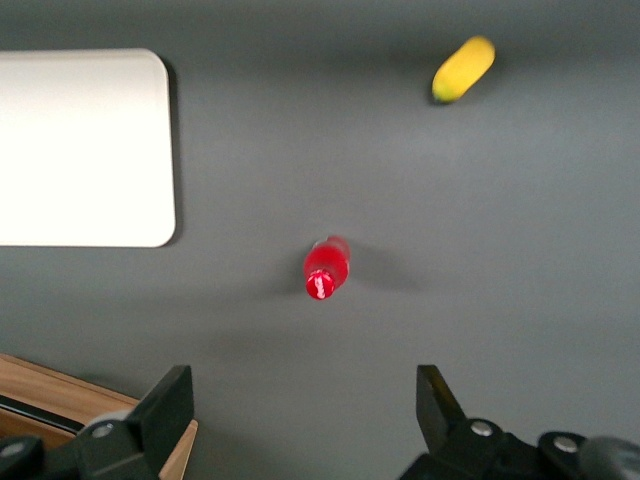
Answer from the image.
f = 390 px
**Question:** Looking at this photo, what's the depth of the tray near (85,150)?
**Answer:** 545 mm.

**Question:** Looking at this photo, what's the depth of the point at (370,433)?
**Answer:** 581 mm.

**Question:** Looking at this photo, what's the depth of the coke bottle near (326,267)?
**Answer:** 383 mm.

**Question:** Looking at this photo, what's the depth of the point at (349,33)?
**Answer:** 505 mm.

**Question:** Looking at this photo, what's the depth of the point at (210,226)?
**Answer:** 551 mm.

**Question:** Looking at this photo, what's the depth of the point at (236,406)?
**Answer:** 587 mm.

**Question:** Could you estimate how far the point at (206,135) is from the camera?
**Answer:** 534 mm.

